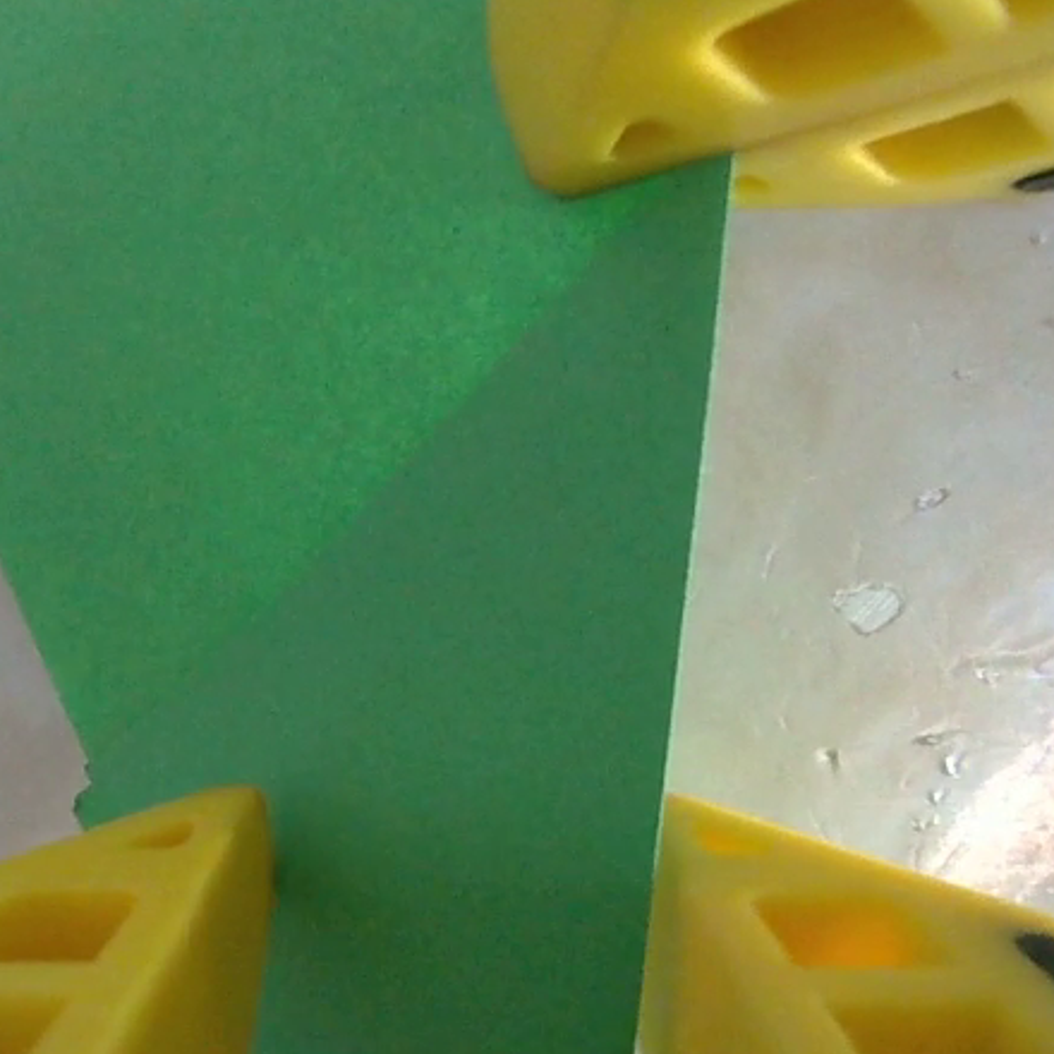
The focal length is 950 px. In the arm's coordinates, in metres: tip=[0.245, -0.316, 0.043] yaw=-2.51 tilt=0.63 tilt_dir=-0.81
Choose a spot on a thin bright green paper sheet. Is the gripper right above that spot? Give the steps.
Thin bright green paper sheet: at (322, 413)
Spot straight below the gripper: (445, 838)
Error right in the picture ≈ -0.013 m
Error up in the picture ≈ 0.043 m
Picture right, in the arm's axes = (cos(yaw), sin(yaw)) = (cos(-2.51), sin(-2.51)) = (-0.807, -0.590)
Picture up, in the arm's axes = (-sin(yaw), cos(yaw)) = (0.590, -0.807)
Move = error right · picture right + error up · picture up = -0.013 · (-0.807, -0.590) + 0.043 · (0.590, -0.807) = (0.036, -0.027) m
Target = tip + move = (0.245, -0.316) + (0.036, -0.027) = (0.281, -0.343) m
Distance to move = √(0.036² + (-0.027)²) = 0.045 m
Lined up (within 0.02 m)? 0.045 ≥ 0.02, so no
